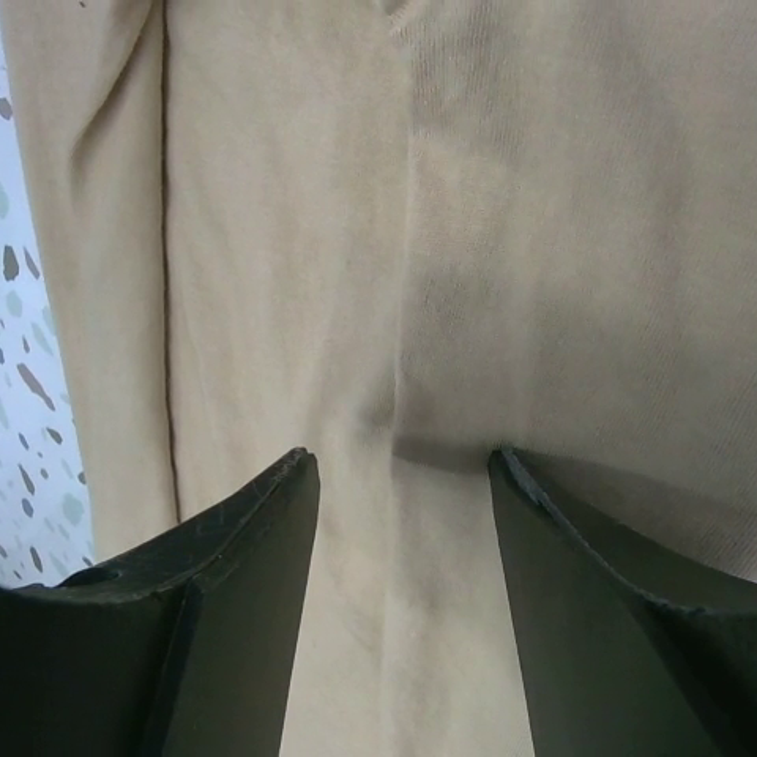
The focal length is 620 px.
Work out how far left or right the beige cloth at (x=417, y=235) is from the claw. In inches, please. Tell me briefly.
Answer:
Best guess: 0.1in to the right.
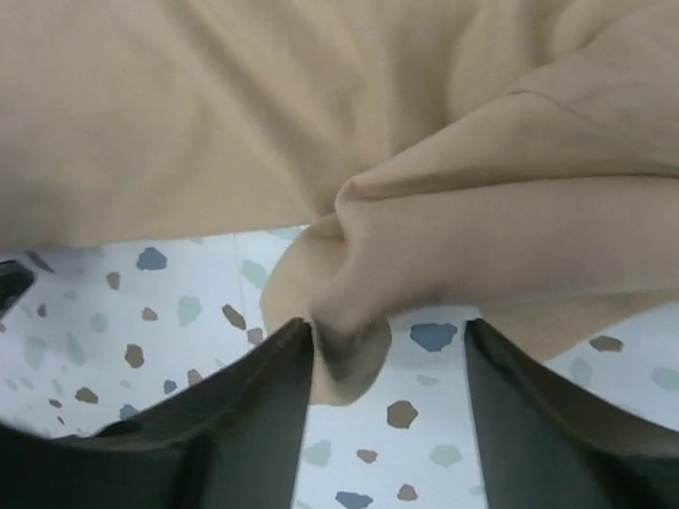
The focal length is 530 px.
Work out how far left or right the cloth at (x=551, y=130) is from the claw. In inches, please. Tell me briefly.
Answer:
Best guess: 1.6in to the right.
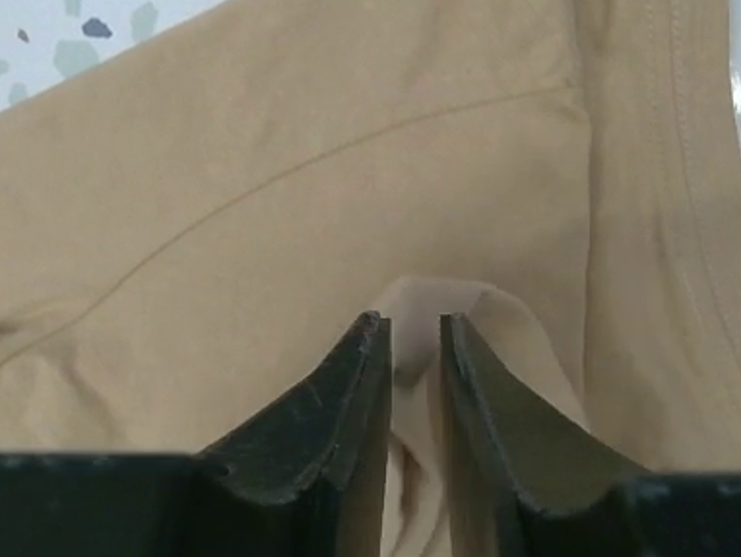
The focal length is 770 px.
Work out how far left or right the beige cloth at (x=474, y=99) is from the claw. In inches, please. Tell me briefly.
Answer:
Best guess: 0.7in to the right.
